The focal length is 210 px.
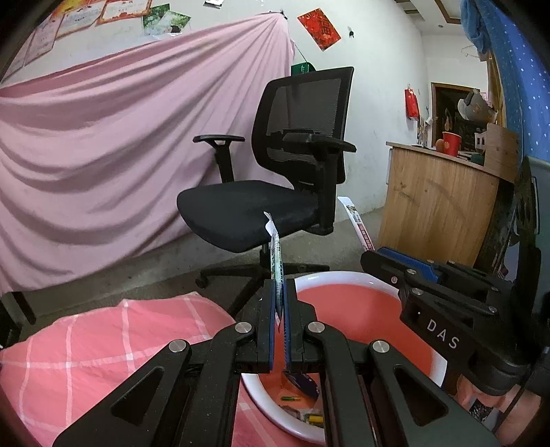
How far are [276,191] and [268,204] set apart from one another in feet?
0.512

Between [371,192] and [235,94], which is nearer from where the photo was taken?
[235,94]

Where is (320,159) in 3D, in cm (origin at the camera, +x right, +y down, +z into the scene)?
(10.6, -17.2, 47.1)

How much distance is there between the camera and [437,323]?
0.221 feet

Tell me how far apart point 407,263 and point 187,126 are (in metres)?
0.958

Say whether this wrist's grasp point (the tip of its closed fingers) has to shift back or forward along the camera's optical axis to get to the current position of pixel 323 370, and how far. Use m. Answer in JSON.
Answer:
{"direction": "back", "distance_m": 0.067}

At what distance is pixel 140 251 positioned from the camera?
82.1cm

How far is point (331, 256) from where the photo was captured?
51.21 inches

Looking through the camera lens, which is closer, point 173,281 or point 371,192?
point 173,281

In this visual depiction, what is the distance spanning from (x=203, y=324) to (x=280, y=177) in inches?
37.63

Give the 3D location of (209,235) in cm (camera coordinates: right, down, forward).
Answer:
(-16.6, 0.7, 50.4)

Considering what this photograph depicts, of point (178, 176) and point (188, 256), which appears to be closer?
point (178, 176)

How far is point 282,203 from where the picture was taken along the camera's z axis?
0.612 m

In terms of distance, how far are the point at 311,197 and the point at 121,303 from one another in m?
0.609

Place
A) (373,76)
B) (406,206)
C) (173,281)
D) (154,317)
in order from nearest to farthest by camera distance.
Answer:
(154,317)
(406,206)
(173,281)
(373,76)

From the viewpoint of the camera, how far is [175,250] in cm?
102.5

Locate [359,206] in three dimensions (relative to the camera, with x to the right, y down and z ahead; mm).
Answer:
(790, -240, 1887)

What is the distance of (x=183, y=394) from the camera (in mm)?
50

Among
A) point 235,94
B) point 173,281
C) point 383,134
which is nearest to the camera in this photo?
point 235,94

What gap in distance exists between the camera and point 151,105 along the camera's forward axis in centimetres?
66.3

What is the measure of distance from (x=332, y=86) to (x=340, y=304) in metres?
0.687

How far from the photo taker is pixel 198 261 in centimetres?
112.0

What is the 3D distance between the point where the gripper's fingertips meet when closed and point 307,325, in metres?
0.053

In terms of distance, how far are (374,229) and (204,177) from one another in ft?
4.621

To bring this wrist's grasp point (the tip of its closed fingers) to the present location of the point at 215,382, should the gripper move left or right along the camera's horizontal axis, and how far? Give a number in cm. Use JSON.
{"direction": "left", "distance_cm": 1.8}

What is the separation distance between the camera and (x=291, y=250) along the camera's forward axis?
1349 millimetres

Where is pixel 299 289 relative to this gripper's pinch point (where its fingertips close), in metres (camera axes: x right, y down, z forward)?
(0.038, 0.058, 0.203)
